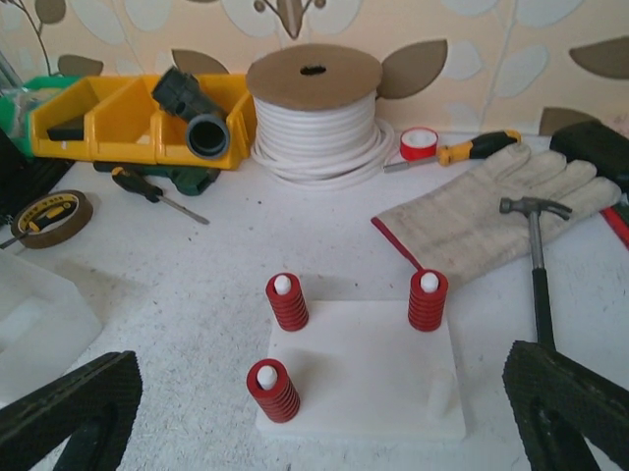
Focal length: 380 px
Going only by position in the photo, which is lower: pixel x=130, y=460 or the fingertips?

pixel x=130, y=460

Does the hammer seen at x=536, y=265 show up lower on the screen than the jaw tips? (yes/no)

no

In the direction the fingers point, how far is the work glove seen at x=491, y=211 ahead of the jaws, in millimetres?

311 mm

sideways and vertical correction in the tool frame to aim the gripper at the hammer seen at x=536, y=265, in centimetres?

right: 20.4 cm and down: 11.3 cm

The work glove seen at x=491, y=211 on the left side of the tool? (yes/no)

no

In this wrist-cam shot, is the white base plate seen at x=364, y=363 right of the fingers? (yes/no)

yes

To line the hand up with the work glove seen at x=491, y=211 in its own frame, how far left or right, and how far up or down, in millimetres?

right: 188 mm and down: 91 mm

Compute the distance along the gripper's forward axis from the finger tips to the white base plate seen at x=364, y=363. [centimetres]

16.9 cm

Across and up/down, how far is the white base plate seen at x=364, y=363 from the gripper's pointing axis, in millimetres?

right: 40 mm and down: 171 mm

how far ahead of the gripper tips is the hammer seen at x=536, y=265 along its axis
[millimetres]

236 mm

